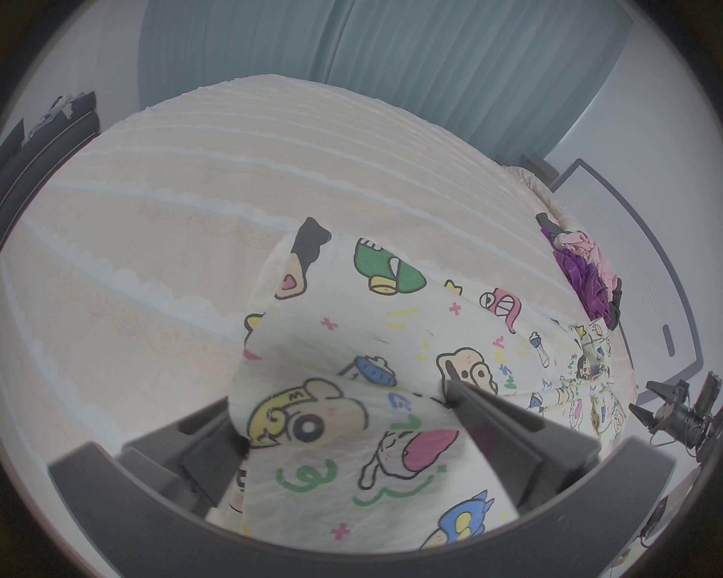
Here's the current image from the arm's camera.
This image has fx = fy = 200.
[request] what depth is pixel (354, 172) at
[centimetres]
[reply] 19.5 cm
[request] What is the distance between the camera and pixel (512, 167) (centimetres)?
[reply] 93.5 cm
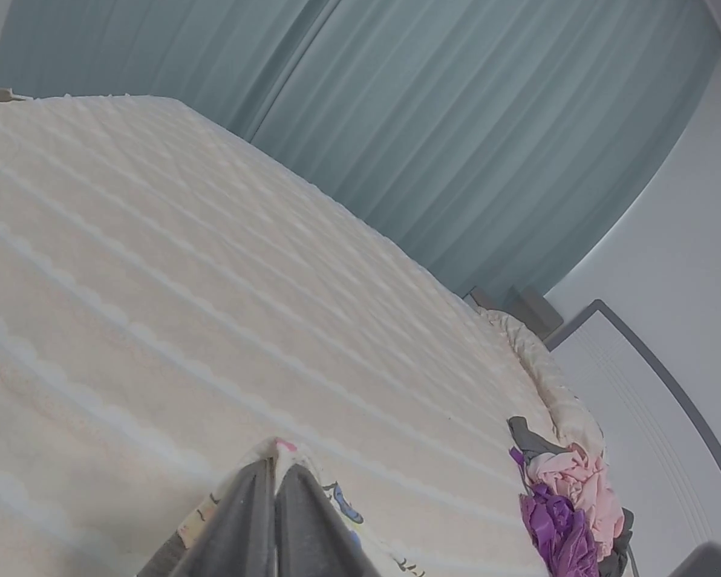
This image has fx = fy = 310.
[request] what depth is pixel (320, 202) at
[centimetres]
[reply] 92.9 cm
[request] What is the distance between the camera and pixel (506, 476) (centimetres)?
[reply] 47.9 cm
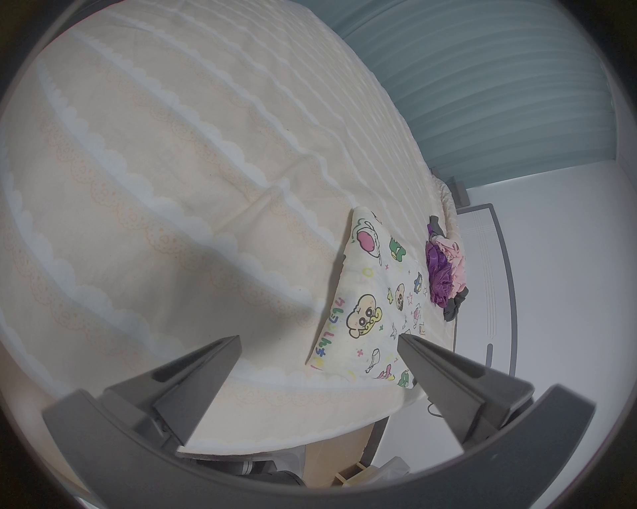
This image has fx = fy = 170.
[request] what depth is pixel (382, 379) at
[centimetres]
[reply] 24.5 cm
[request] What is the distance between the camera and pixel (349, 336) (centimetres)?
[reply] 14.9 cm
